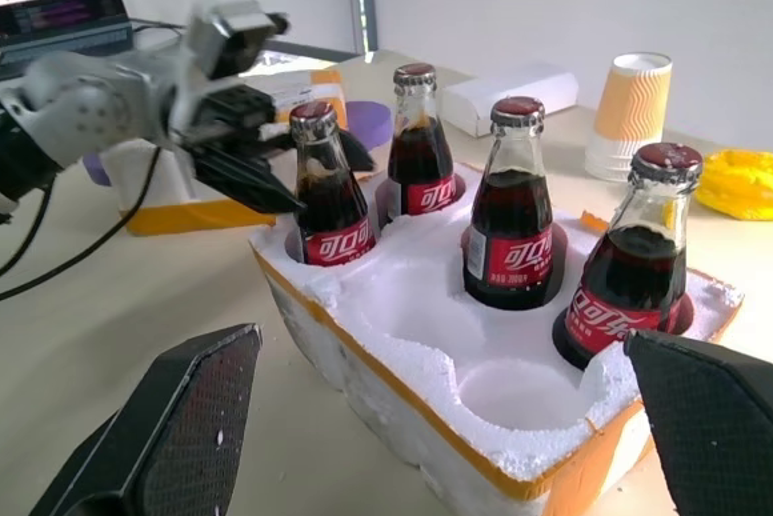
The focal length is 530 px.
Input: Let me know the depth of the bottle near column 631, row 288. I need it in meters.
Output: From the lens, the bottle near column 631, row 288 is about 0.245 meters away.
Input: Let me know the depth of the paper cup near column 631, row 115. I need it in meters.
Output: From the lens, the paper cup near column 631, row 115 is about 0.516 meters away.
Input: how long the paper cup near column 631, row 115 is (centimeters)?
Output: The object referred to as the paper cup near column 631, row 115 is roughly 12.7 centimeters long.
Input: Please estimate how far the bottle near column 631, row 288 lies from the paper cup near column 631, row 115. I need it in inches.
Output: The distance of the bottle near column 631, row 288 from the paper cup near column 631, row 115 is about 13.9 inches.
